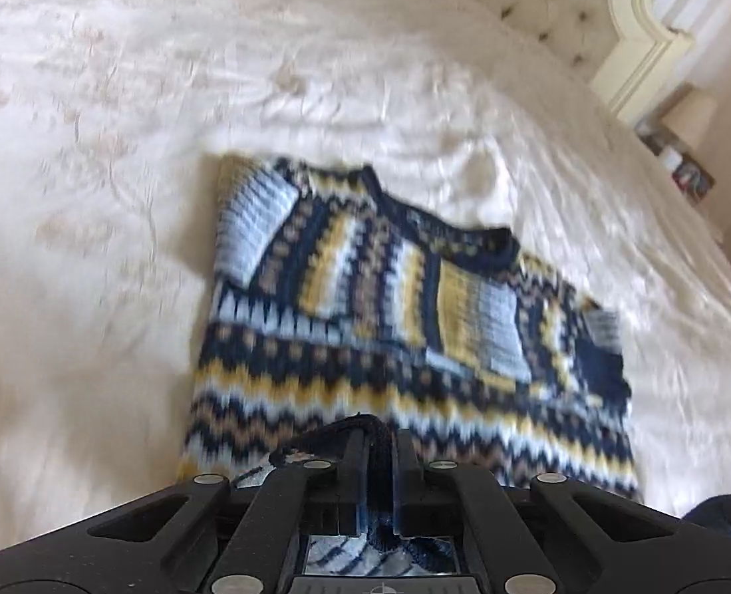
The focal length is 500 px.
The estimated depth of the spot at (x=121, y=150) from the camera is 379 millimetres.
The additional distance from the camera to the spot at (x=440, y=126), beyond the spot at (x=247, y=389), is 467 millimetres.
Between the spot at (x=425, y=180) and the spot at (x=26, y=586), the more distant from the lens is the spot at (x=425, y=180).
The distance between the camera and the spot at (x=525, y=12) comes out to 1534 millimetres.
The spot at (x=485, y=3) appears at a camera distance of 1524 millimetres.
The distance from the spot at (x=425, y=180) to the spot at (x=121, y=150) is 355 millimetres.
